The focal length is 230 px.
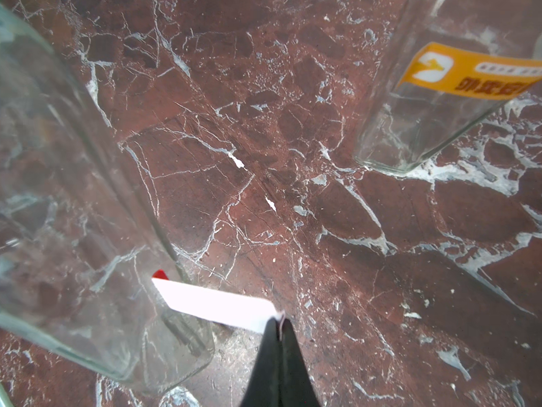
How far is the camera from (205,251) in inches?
8.58

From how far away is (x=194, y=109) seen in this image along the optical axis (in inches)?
9.59

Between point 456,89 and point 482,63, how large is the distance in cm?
1.3

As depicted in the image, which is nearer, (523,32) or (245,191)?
(523,32)

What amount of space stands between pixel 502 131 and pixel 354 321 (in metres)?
0.197

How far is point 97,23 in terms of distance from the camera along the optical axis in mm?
287

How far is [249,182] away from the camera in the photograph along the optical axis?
22.1 cm

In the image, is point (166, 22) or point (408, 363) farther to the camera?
point (166, 22)

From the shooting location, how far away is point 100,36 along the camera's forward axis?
0.282m

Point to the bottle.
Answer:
(46, 211)

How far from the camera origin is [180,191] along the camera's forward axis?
0.232 meters

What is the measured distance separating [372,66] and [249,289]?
228 millimetres

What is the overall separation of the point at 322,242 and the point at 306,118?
0.365 ft

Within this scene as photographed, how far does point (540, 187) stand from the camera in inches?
7.01

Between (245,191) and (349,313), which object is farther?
(245,191)

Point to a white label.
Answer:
[214,304]

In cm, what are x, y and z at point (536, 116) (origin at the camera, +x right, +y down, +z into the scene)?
(22.6, -6.9, 18.6)

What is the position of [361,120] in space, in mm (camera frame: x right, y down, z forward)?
(85, -72, 211)

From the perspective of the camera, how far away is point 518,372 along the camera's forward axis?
0.536 ft
